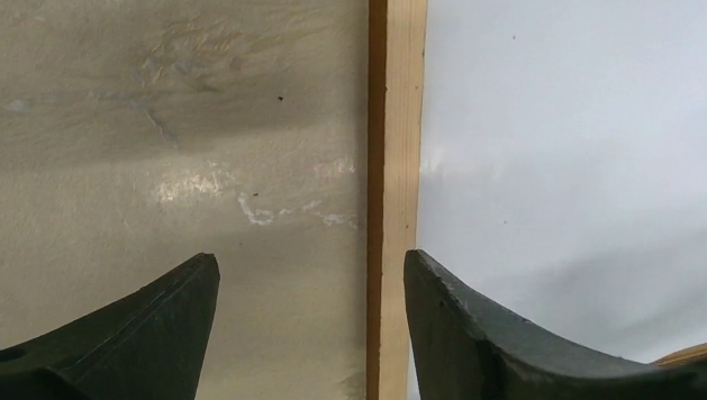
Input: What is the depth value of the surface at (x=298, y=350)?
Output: Approx. 0.242 metres
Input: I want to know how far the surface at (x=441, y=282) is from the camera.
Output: Approx. 0.113 metres
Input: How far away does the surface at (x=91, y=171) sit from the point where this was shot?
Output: Approx. 0.175 metres
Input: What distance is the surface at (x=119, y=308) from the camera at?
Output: Approx. 0.095 metres
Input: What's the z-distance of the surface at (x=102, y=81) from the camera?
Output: Approx. 0.162 metres
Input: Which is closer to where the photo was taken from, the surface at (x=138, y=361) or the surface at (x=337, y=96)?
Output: The surface at (x=138, y=361)
